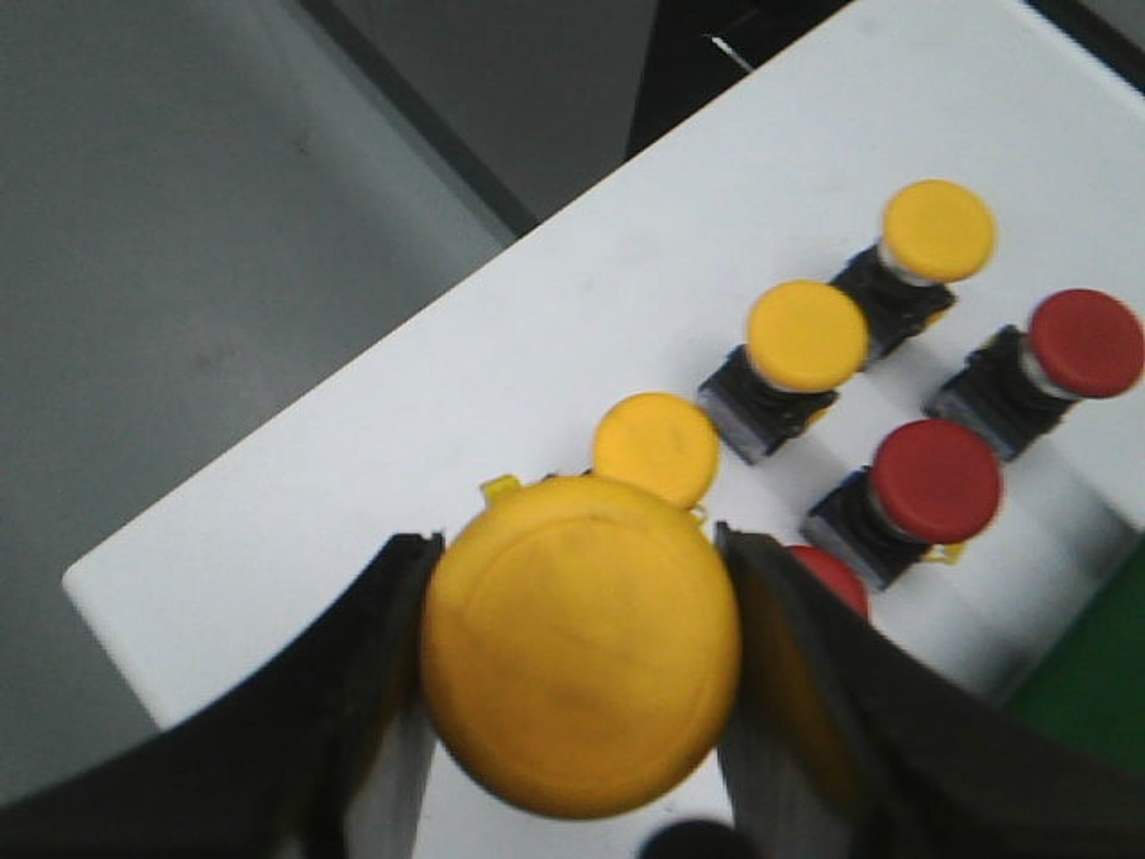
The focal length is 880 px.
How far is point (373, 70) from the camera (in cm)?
125.8
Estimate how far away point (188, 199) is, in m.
1.23
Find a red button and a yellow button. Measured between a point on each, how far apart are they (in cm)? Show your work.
Red button: pixel (1086, 340), depth ≈ 27.9 cm
Yellow button: pixel (582, 625), depth ≈ 10.1 cm
Gap in the image plane ≈ 16.6 cm
Depth gap = 27.9 - 10.1 = 17.8 cm
Total distance = sqrt(gap in the image plane^2 + depth gap^2) = sqrt(16.6^2 + 17.8^2) = 24.3 cm
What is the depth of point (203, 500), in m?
0.32
